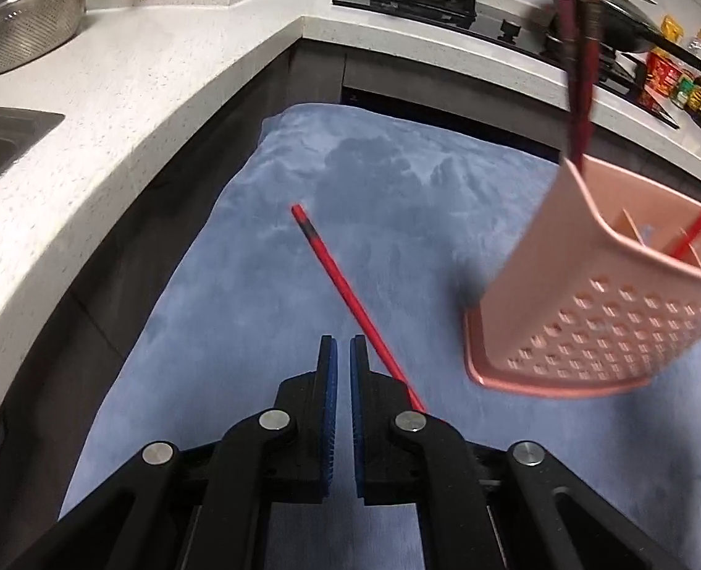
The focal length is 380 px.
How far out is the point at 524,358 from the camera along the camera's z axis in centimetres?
20.9

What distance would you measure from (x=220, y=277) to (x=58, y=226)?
121mm

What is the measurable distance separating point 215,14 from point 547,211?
559 mm

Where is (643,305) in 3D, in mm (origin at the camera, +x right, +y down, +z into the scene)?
(147, 15, 149)

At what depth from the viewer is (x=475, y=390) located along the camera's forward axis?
0.780 feet

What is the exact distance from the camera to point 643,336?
0.172 metres

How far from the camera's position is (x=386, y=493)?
0.216ft

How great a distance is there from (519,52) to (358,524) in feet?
2.357

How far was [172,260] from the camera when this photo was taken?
375 millimetres

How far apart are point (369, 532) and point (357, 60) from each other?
2.013ft

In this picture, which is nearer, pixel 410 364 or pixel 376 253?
pixel 410 364

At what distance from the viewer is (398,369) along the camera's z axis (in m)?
0.239

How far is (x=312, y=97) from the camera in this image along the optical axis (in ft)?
1.996

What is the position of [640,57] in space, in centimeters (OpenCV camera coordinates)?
(89.8, -65.8, 74.1)

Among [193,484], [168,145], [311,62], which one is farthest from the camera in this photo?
[311,62]

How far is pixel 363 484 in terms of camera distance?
66mm

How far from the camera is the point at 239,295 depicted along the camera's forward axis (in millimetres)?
255

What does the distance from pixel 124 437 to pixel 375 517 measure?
6.04 inches

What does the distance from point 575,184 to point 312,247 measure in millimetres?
193

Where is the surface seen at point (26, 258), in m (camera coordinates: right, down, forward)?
(-0.196, -0.010, 0.168)

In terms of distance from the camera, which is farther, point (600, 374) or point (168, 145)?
point (168, 145)

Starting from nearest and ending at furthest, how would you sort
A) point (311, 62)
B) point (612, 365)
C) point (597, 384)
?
point (612, 365), point (597, 384), point (311, 62)

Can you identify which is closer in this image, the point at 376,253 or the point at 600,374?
the point at 600,374
